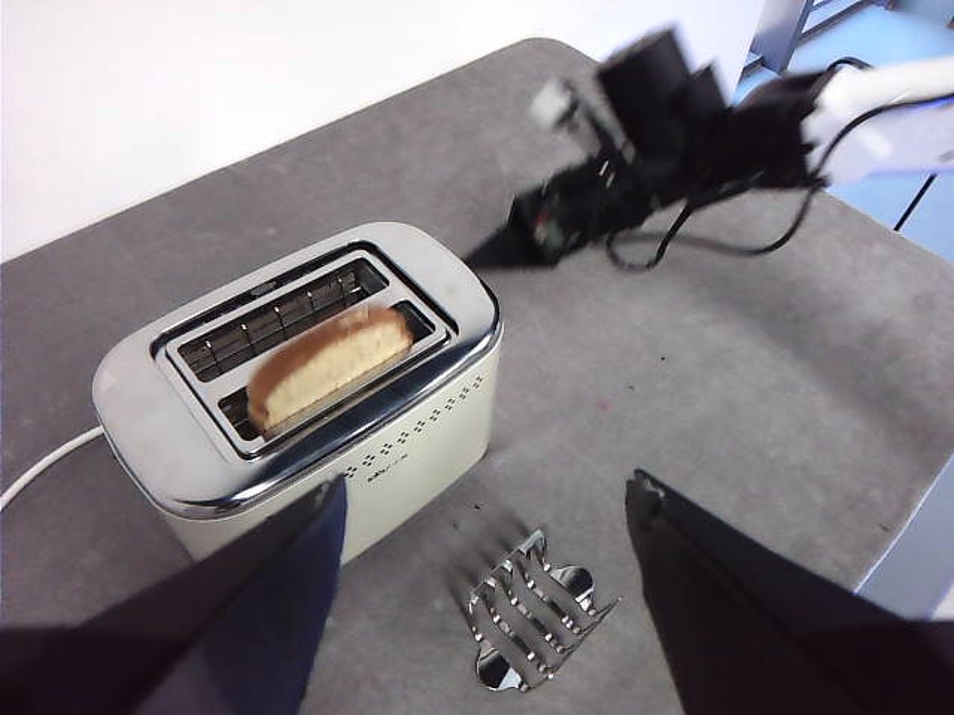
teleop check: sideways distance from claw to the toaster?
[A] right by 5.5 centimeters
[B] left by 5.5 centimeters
[B] left by 5.5 centimeters

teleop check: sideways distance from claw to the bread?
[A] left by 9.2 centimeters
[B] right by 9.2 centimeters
[A] left by 9.2 centimeters

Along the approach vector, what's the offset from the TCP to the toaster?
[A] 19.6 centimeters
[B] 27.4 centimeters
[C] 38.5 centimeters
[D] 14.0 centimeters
[B] 27.4 centimeters

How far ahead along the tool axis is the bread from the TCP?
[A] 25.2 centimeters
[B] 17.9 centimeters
[A] 25.2 centimeters

